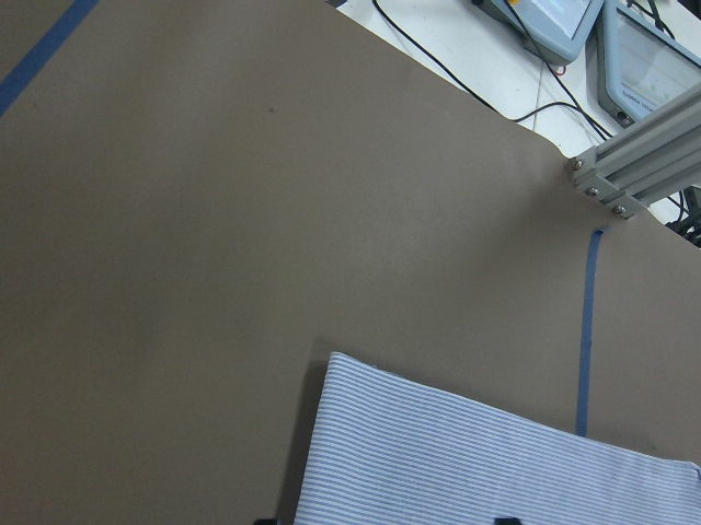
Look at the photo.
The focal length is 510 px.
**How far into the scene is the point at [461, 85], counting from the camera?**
23.0 in

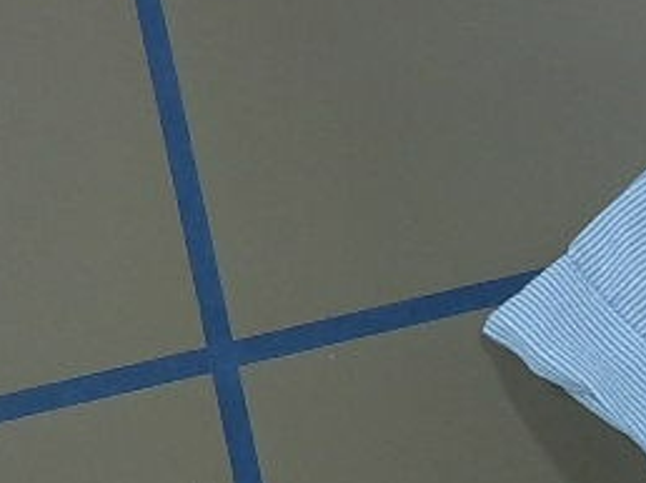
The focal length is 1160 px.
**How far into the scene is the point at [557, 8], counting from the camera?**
18.3 in

